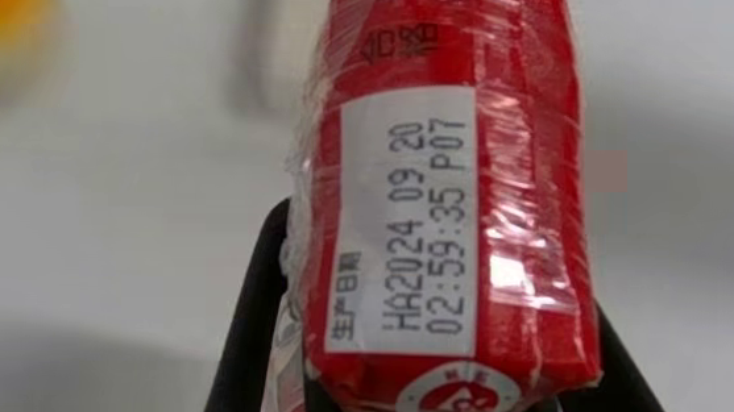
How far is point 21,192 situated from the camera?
276 millimetres

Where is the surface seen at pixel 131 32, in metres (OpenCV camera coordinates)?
(-0.086, -0.063, 0.310)

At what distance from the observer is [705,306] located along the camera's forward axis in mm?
262

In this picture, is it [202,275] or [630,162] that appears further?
[630,162]

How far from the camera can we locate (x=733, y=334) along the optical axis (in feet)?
0.846

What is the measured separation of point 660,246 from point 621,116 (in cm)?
5.0

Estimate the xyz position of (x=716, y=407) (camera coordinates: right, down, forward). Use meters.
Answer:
(0.102, 0.059, 0.247)

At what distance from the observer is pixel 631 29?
0.315 meters

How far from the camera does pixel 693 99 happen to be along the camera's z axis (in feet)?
0.985

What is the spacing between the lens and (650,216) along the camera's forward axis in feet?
0.909

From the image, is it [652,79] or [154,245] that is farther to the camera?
[652,79]

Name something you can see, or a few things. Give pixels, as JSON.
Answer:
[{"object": "milk", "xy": [443, 207]}]

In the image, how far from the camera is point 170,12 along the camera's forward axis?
1.032ft

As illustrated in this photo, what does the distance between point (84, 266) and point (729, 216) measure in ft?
0.679

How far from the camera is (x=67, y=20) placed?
31.2 centimetres

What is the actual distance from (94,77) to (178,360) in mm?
111

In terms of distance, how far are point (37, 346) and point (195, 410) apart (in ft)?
0.173
